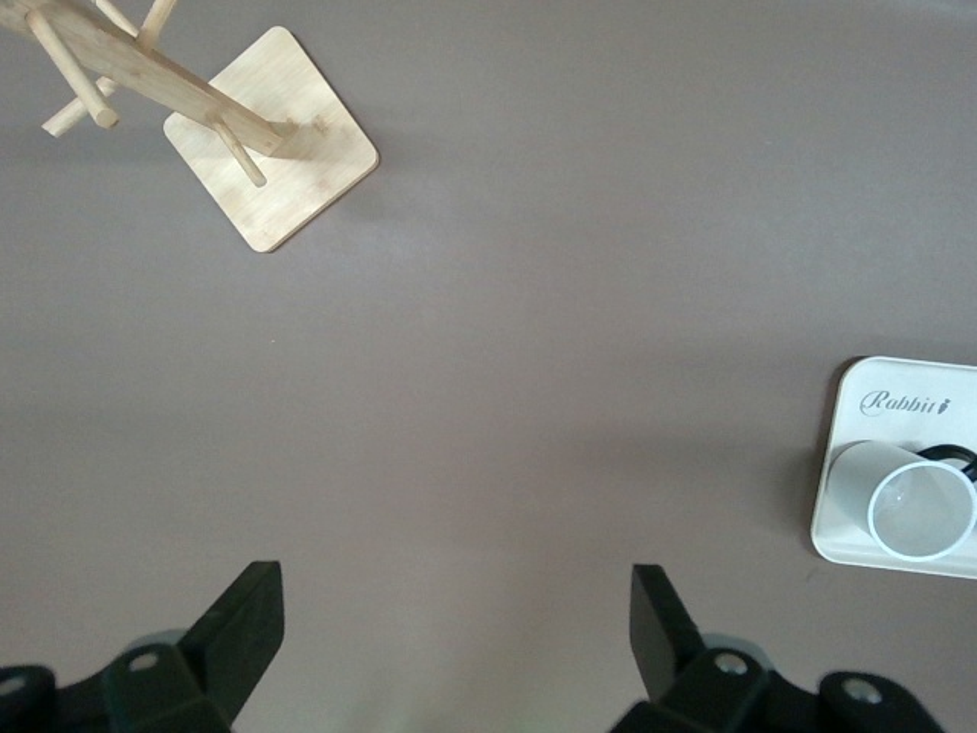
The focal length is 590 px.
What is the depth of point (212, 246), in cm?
60.9
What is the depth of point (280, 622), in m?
0.153
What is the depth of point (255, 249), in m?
0.600
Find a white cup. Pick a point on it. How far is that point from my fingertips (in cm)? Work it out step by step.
Where the fingertips would meet: at (456, 596), depth: about 16.4 cm
White cup: at (913, 503), depth: about 59.8 cm
Ahead = object depth - fingertip depth = 59.8 - 16.4 = 43.4 cm
Right of the fingertips: about 43.9 cm
Down from the fingertips: about 7.1 cm
Straight-line distance = sqrt(ahead^2 + right^2 + down^2) = sqrt(43.4^2 + 43.9^2 + 7.1^2) = 62.1 cm
